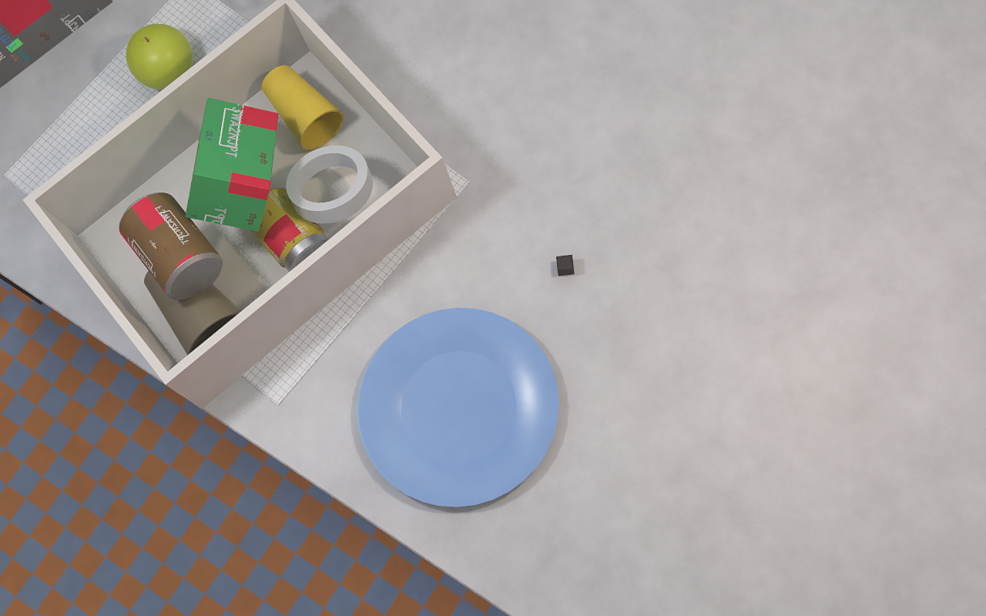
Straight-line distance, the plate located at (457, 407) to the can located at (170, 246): 0.37 m.
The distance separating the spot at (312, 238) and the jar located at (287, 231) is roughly 0.03 m.
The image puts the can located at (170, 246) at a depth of 1.37 m.
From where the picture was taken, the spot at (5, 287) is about 2.33 m away.
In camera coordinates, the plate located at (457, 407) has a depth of 1.43 m.
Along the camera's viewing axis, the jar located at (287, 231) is 1.45 m out.
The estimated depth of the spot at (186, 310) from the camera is 1.42 m.
